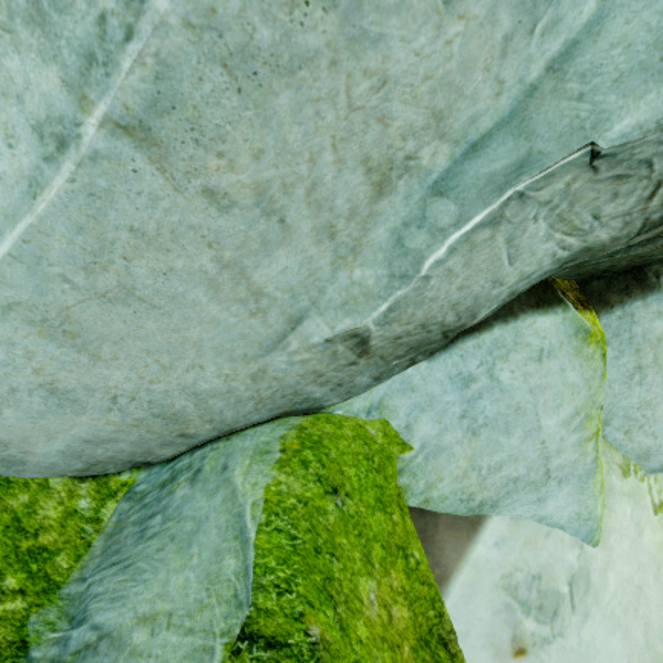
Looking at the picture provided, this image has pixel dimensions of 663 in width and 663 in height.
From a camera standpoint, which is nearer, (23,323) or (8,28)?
(8,28)

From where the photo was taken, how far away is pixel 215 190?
1.13m

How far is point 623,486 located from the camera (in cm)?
229

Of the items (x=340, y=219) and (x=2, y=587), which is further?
(x=2, y=587)

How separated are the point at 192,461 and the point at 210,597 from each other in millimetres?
682

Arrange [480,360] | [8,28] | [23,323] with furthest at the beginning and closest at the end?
1. [480,360]
2. [23,323]
3. [8,28]

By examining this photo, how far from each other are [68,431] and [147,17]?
3.90 feet

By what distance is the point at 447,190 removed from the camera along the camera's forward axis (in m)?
1.28

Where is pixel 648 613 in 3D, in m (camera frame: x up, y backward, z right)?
(-1.32, -2.08, 1.49)

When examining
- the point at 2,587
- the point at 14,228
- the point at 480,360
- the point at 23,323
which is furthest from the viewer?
the point at 480,360

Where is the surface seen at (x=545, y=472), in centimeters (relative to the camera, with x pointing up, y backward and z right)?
(-59, -194, 90)

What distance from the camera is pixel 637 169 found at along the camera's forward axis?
46.0 inches

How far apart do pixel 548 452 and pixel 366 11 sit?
1.66m

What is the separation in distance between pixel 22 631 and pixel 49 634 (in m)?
0.08

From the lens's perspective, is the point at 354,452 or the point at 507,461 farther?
the point at 507,461

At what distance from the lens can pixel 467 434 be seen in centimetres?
192

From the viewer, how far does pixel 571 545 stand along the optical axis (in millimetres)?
2028

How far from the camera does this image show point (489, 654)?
1.71 metres

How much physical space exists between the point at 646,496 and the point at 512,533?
0.94m

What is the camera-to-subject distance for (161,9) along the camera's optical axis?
35.1 inches

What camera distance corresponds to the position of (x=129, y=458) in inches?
72.1

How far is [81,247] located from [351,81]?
673 mm

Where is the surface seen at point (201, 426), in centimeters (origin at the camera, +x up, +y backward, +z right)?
(-34, -172, -45)
